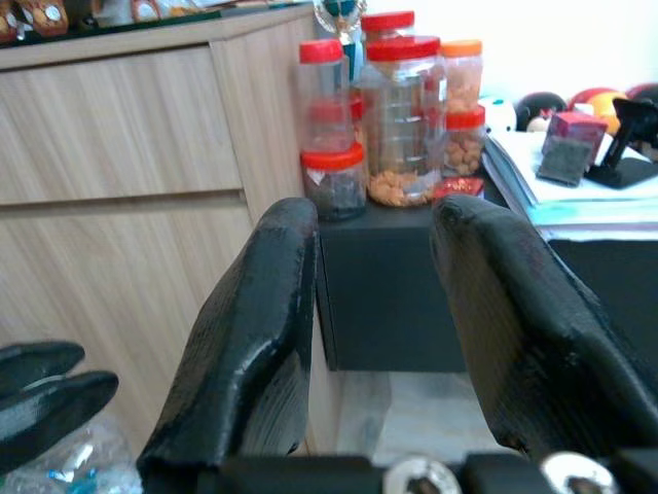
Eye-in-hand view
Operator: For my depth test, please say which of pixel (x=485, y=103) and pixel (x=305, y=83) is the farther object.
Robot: pixel (x=485, y=103)
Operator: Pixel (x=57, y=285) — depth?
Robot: ~0.616 m
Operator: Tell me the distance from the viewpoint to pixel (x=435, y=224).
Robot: ~0.094 m
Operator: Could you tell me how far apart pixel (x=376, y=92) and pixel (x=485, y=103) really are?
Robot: ~0.299 m
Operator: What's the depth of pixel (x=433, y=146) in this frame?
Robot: ~0.721 m
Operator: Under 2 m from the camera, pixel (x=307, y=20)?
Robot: yes
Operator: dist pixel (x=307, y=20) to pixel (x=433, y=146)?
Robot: ~0.353 m
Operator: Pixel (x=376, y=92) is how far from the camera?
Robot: ~0.686 m
